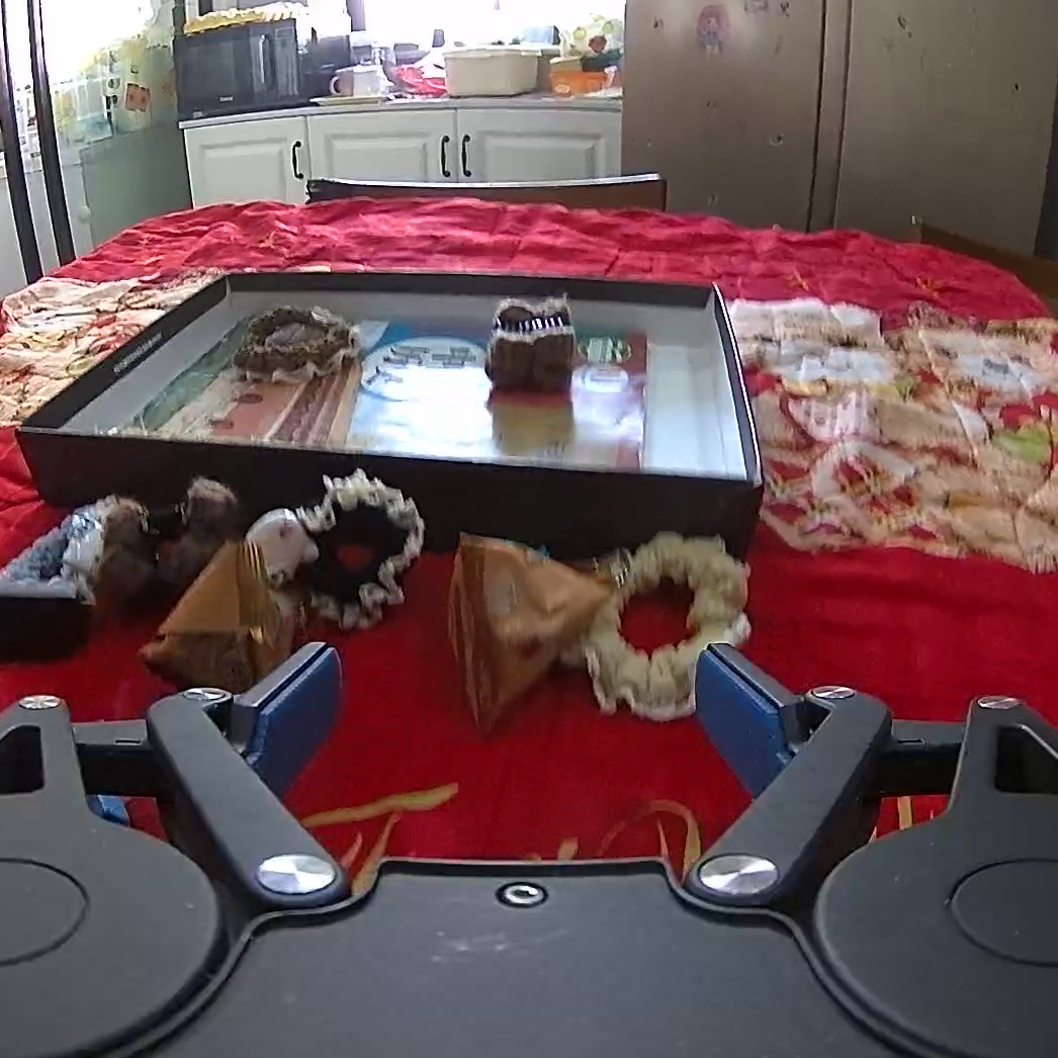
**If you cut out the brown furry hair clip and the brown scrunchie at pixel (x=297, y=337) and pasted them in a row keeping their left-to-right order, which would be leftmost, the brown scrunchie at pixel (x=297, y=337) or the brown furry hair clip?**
the brown scrunchie

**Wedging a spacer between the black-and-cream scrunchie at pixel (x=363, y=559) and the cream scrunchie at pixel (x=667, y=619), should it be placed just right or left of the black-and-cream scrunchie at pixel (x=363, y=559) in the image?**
right

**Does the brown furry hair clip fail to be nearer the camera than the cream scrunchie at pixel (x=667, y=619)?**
yes

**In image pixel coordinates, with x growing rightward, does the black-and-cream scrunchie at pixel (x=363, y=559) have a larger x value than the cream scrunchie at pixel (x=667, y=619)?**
no

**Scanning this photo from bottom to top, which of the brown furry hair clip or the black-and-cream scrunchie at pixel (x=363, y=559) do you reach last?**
the brown furry hair clip

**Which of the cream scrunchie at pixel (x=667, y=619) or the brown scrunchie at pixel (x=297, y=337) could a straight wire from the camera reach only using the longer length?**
the brown scrunchie

